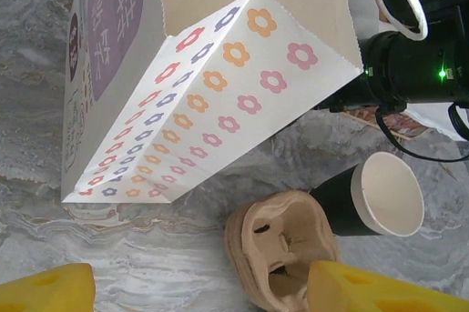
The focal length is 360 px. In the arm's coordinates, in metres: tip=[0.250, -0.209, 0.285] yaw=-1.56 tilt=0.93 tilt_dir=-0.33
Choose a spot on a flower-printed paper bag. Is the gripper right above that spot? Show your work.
Flower-printed paper bag: at (163, 111)
Spot straight below the gripper: (78, 297)
Offset right in the image ≈ 0.018 m
Offset up in the image ≈ 0.107 m
Image right, in the arm's axes = (cos(yaw), sin(yaw)) = (cos(-1.56), sin(-1.56)) = (0.011, -1.000)
Image up, in the arm's axes = (-sin(yaw), cos(yaw)) = (1.000, 0.011)
Move = offset right × image right + offset up × image up = 0.018 × (0.011, -1.000) + 0.107 × (1.000, 0.011) = (0.107, -0.017) m
Target = tip + move = (0.250, -0.209) + (0.107, -0.017) = (0.357, -0.226) m
Length of the move = √(0.107² + (-0.017)²) = 0.108 m
Lined up (within 0.02 m)? 0.108 ≥ 0.02, so no
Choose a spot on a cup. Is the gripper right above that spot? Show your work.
Cup: at (389, 205)
Spot straight below the gripper: (78, 297)
Offset right in the image ≈ 0.314 m
Offset up in the image ≈ 0.098 m
Image right, in the arm's axes = (cos(yaw), sin(yaw)) = (cos(-1.56), sin(-1.56)) = (0.011, -1.000)
Image up, in the arm's axes = (-sin(yaw), cos(yaw)) = (1.000, 0.011)
Move = offset right × image right + offset up × image up = 0.314 × (0.011, -1.000) + 0.098 × (1.000, 0.011) = (0.101, -0.313) m
Target = tip + move = (0.250, -0.209) + (0.101, -0.313) = (0.351, -0.522) m
Length of the move = √(0.101² + (-0.313)²) = 0.329 m
Lined up (within 0.02 m)? 0.329 ≥ 0.02, so no
